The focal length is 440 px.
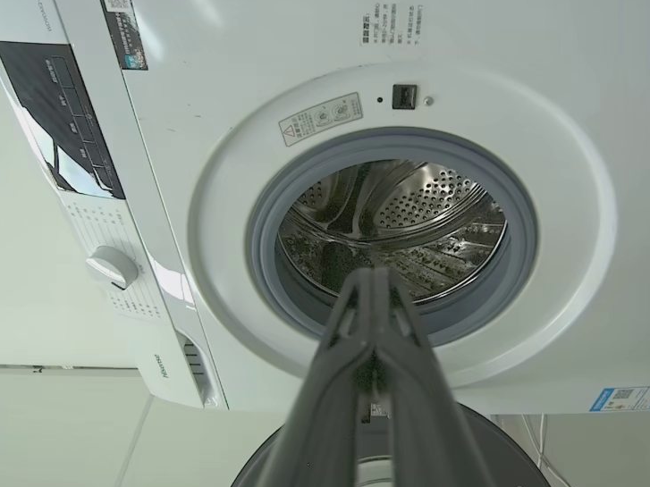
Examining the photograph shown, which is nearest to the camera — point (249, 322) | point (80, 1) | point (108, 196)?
point (80, 1)

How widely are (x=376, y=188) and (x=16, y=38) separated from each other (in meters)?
0.595

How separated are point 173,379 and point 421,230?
488 millimetres

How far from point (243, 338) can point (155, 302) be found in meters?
0.122

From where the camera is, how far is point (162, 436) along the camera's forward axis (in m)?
1.324

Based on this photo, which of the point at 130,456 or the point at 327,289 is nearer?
the point at 327,289

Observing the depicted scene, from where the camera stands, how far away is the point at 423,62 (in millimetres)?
379

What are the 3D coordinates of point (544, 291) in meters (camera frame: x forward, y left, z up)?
(0.537, -0.275, -0.060)

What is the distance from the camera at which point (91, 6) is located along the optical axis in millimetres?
371

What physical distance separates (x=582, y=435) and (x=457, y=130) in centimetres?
91.9

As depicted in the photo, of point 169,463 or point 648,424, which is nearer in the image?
point 648,424

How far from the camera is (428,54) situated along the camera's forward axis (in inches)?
14.17

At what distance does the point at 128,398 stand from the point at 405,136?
1361mm

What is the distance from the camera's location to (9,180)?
108.3 cm

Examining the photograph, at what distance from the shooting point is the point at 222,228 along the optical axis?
50.9cm

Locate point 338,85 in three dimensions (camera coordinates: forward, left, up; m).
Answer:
(0.399, -0.011, 0.141)

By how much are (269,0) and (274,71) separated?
5.4 cm

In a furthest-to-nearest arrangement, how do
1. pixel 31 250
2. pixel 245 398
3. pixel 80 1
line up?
pixel 31 250, pixel 245 398, pixel 80 1

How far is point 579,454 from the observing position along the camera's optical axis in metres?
0.982

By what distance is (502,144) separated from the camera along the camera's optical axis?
42.4 cm

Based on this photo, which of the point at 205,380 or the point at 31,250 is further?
the point at 31,250

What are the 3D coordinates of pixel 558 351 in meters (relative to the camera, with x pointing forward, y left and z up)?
(0.583, -0.322, -0.150)

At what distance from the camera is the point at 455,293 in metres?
0.646
